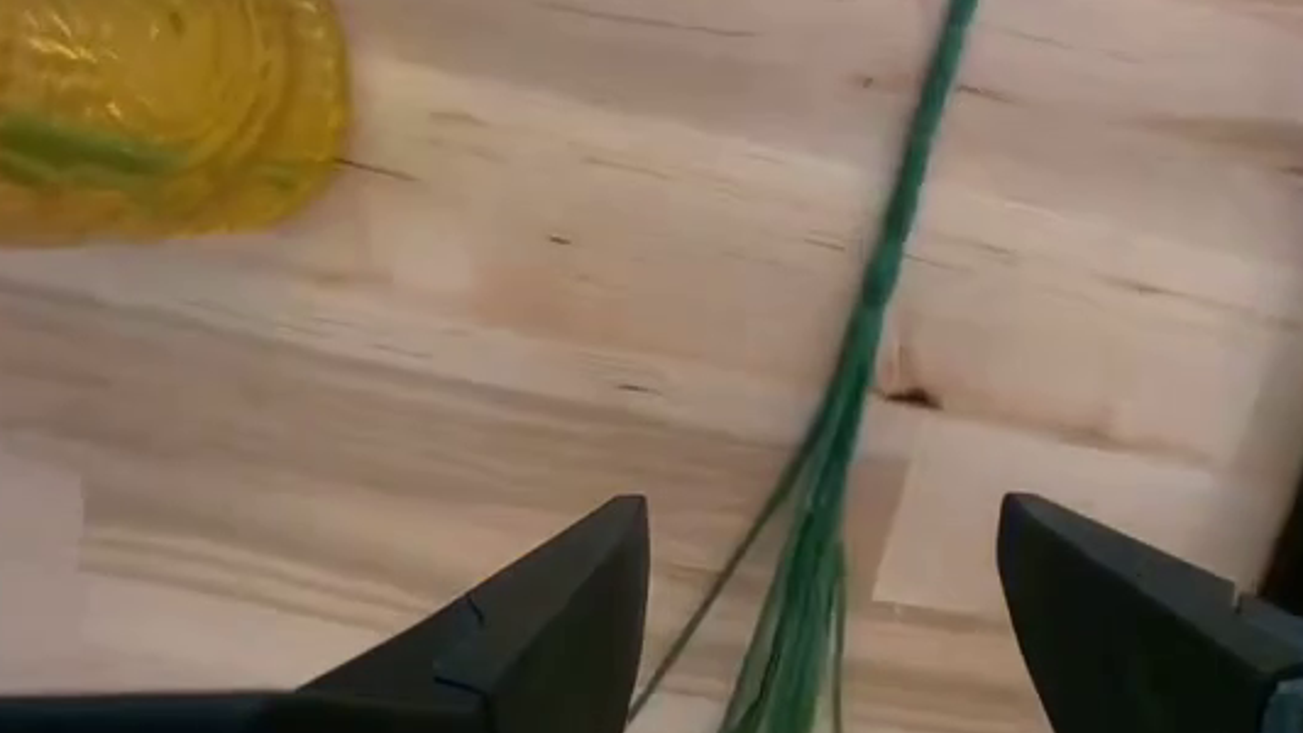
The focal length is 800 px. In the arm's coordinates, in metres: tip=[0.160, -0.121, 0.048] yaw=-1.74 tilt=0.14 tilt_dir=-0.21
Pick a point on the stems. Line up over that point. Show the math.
Stems: pixel (832, 514)
Where the gripper would land: (810, 415)
Gap right in the picture ≈ 0.005 m
Gap up in the picture ≈ -0.023 m
Picture right, in the arm's axes = (cos(yaw), sin(yaw)) = (cos(-1.74), sin(-1.74)) = (-0.168, -0.986)
Picture up, in the arm's axes = (-sin(yaw), cos(yaw)) = (0.986, -0.168)
Move = gap right × picture right + gap up × picture up = 0.005 × (-0.168, -0.986) + (-0.023) × (0.986, -0.168) = (-0.024, -0.001) m
New position = tip + move = (0.160, -0.121) + (-0.024, -0.001) = (0.136, -0.122) m
Length of the move = √((-0.024)² + (-0.001)²) = 0.024 m
Lined up already (within 0.02 m)? 0.024 ≥ 0.02, so no
